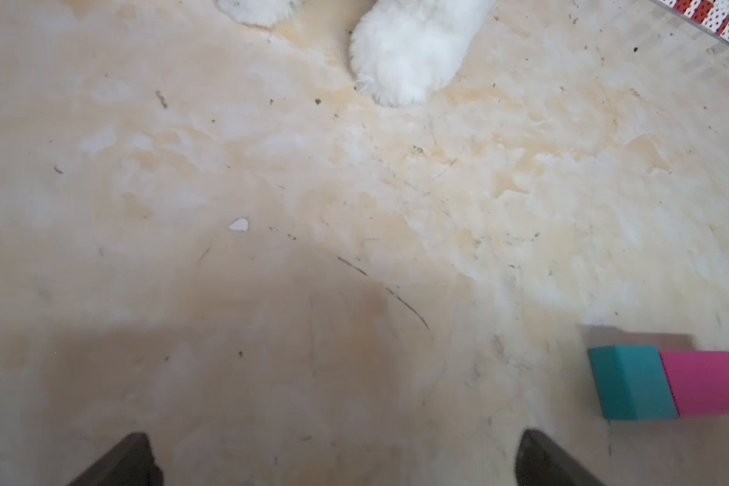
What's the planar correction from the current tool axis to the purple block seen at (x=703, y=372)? 185 mm to the right and 54 mm down
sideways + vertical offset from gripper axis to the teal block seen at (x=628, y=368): 134 mm to the right and 39 mm down
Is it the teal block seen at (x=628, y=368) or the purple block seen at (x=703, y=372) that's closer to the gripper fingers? The teal block
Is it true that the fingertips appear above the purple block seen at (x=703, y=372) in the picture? No
